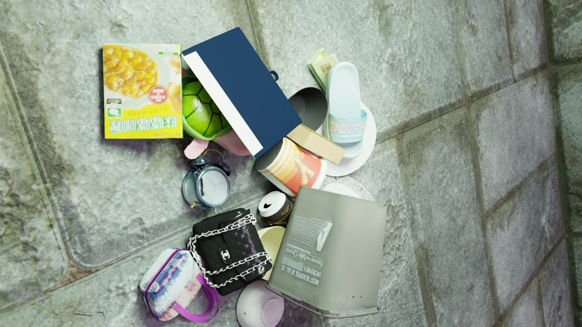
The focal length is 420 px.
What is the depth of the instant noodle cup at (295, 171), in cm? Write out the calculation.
Opposite edges: (271, 148), (318, 188)
Actual size ≈ 14.2 cm
Size in the image = √((318 − 271)² + (188 − 148)²) = 62 px
Distance = focal length × actual size / size in the image = 420 × 14.2 / 62 = 96.2 cm
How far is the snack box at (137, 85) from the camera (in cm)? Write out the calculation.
Opposite edges: (142, 43), (142, 138)
Actual size ≈ 16.8 cm
Size in the image = 138 − 43 = 95 px
Distance = focal length × actual size / size in the image = 420 × 16.8 / 95 = 74.3 cm
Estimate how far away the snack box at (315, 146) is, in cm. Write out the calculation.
Opposite edges: (292, 130), (342, 158)
Actual size ≈ 13.4 cm
Size in the image = √((342 − 292)² + (158 − 130)²) = 57 px
Distance = focal length × actual size / size in the image = 420 × 13.4 / 57 = 98.7 cm
